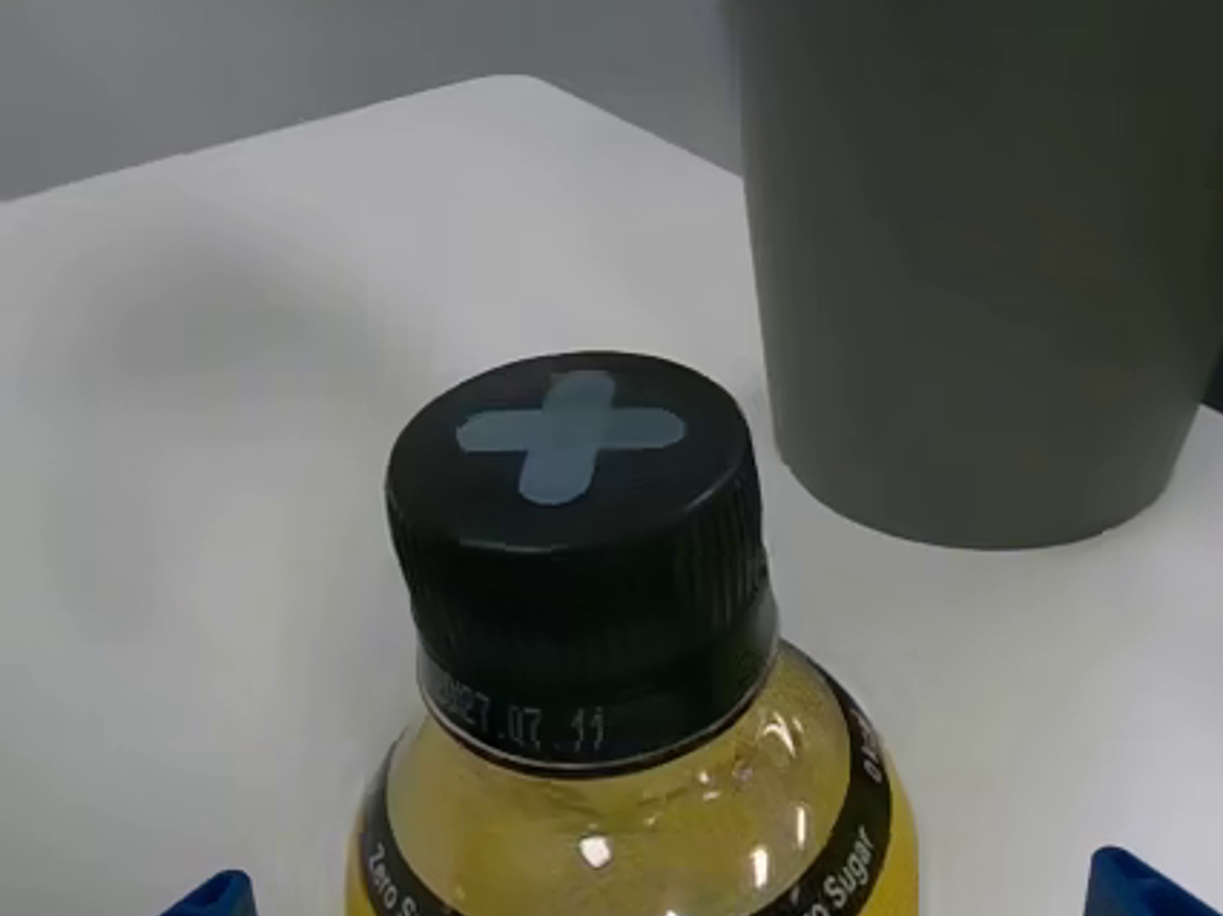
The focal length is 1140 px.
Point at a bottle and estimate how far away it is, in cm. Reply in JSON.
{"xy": [615, 903], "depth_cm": 9.8}
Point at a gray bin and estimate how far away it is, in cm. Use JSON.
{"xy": [1006, 127], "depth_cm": 28.8}
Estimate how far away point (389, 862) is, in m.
0.11
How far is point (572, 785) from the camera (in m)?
0.10
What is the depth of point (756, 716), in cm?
10.2
